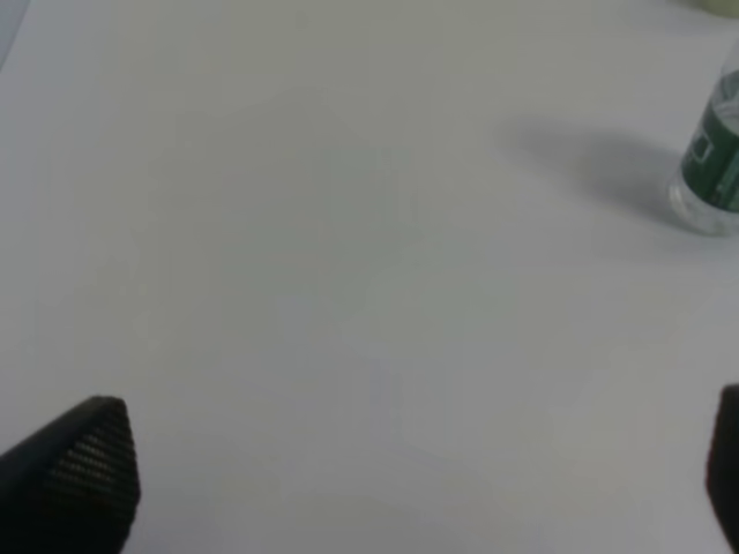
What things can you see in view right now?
A bottle with a green label, a pale surface, two black gripper fingers, and part of a yellowish-green object
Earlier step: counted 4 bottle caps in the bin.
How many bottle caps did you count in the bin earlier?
4 bottle caps
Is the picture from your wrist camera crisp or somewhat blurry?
Somewhat blurry
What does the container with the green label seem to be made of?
Clear plastic
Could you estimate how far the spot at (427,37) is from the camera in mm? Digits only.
566
